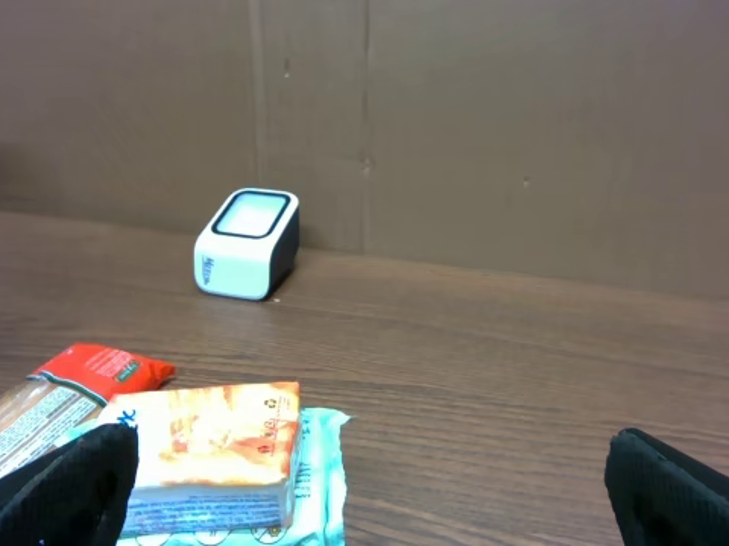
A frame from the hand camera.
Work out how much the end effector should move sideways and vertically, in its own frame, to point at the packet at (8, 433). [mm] left by 229 millimeters and down by 147 millimeters
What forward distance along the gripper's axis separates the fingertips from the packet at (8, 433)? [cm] about 16.1 centimeters
